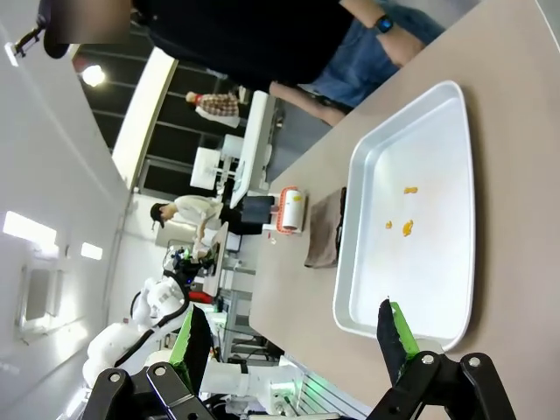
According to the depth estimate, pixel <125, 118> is five hundred eighty centimetres from the camera.
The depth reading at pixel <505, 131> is thirty centimetres.
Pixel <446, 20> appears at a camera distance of one hundred forty-one centimetres.
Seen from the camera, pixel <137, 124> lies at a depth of five hundred eighty-eight centimetres.
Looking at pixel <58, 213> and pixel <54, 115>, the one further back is pixel <58, 213>.
